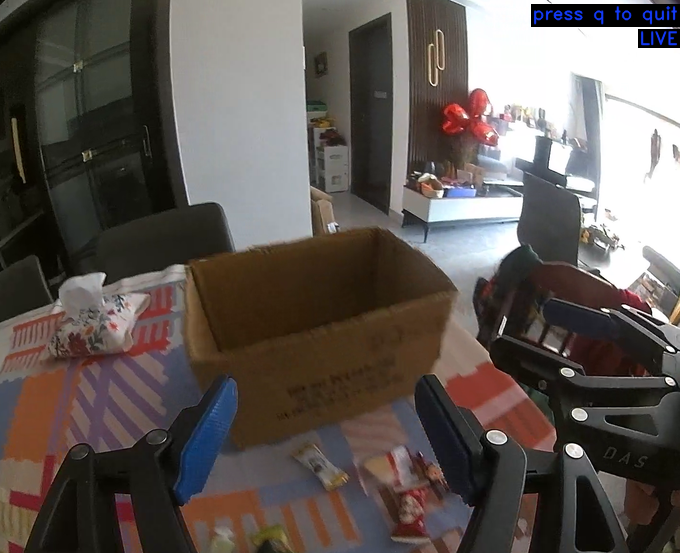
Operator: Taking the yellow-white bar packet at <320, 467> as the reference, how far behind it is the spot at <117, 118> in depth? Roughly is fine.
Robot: 70 centimetres
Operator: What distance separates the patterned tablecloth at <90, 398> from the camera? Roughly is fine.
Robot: 28 centimetres
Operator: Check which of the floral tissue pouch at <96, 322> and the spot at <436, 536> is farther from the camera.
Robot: The floral tissue pouch at <96, 322>
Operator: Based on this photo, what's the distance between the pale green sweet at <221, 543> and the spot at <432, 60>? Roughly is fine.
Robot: 283 centimetres
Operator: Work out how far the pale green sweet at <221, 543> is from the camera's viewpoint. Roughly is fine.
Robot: 17 centimetres
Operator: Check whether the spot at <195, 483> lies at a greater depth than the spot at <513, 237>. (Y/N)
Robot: N
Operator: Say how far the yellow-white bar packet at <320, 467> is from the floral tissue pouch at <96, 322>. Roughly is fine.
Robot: 40 centimetres
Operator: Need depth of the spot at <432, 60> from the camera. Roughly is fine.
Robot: 189 centimetres
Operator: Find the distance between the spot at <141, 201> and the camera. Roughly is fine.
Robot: 120 centimetres
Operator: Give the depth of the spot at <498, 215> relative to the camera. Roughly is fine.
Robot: 262 centimetres
